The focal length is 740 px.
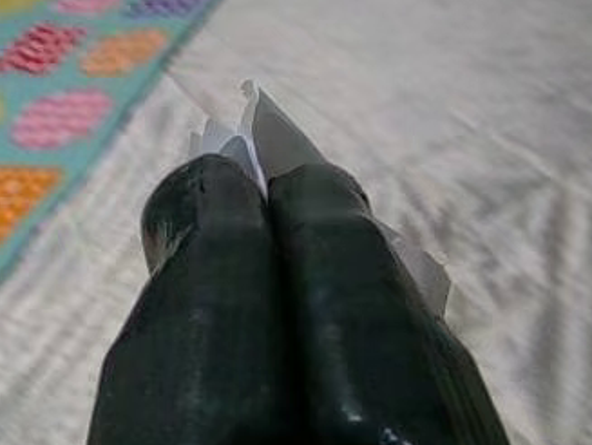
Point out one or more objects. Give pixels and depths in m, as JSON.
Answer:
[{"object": "white scrap", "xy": [261, 134], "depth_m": 0.105}]

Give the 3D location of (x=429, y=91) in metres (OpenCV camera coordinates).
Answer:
(0.137, -0.136, 0.771)

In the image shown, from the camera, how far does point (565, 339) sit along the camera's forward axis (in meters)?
0.518

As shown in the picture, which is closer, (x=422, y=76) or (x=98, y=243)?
(x=98, y=243)

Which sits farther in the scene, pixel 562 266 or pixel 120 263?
pixel 120 263

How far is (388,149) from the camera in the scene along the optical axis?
707 mm

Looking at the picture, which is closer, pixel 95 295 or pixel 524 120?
pixel 95 295

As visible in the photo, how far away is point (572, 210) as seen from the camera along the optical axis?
0.609 m

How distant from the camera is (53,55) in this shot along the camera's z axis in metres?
0.985

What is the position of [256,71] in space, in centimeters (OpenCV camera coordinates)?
(-4.8, -17.9, 86.4)

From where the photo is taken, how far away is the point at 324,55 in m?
0.865

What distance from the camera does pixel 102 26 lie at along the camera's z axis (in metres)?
1.029

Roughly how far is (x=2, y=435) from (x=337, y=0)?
2.272 feet

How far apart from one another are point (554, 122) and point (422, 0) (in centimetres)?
30.7

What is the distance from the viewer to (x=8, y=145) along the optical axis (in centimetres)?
82.8

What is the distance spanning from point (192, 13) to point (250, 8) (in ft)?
0.273

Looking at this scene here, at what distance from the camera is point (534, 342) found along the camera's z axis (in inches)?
20.47

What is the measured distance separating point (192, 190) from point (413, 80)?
734 millimetres
